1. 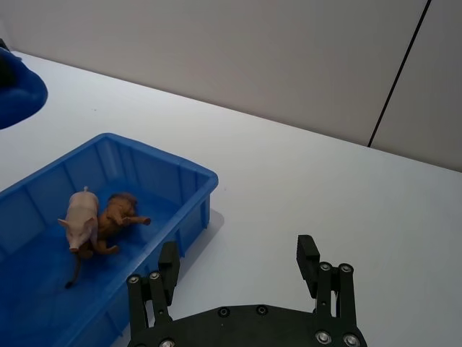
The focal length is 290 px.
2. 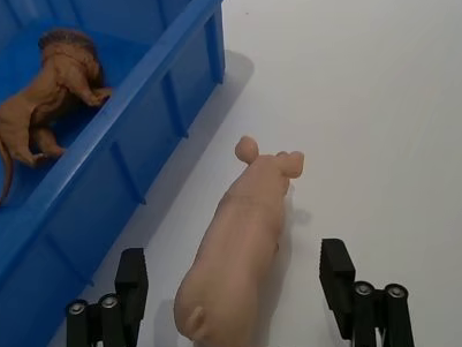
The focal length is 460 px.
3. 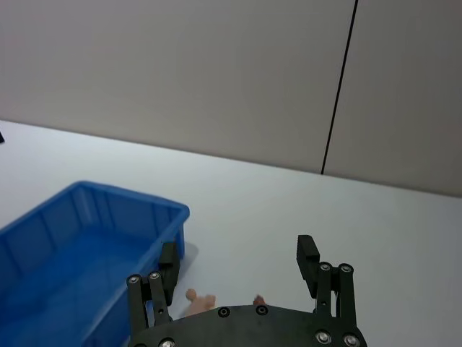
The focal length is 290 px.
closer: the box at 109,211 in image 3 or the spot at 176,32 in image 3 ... the box at 109,211 in image 3
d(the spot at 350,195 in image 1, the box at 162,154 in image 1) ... 26.7 cm
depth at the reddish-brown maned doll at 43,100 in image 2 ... 24.4 cm
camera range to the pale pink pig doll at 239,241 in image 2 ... 17.4 cm
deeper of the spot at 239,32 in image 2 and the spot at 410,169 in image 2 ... the spot at 239,32 in image 2
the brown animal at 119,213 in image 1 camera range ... 31.6 cm
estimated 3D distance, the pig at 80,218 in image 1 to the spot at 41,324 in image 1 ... 10.0 cm
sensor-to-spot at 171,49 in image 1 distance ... 57.8 cm
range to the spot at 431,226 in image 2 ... 22.4 cm
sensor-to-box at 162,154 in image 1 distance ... 34.4 cm
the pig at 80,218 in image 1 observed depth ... 27.3 cm
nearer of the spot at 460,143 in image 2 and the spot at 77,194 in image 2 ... the spot at 77,194 in image 2
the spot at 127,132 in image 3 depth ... 68.4 cm
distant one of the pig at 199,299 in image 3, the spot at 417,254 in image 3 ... the spot at 417,254 in image 3
